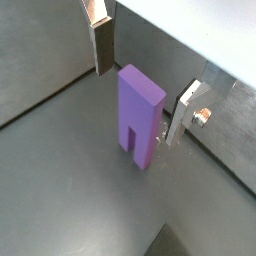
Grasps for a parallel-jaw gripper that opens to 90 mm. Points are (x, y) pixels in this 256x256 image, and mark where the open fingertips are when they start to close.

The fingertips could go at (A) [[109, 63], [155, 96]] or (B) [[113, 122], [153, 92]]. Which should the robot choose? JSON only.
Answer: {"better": "B", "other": "slips"}

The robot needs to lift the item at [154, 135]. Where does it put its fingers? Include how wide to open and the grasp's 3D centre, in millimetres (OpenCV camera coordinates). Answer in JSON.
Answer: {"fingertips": [[113, 86], [170, 139]], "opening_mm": 89, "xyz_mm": [16, -17, 186]}

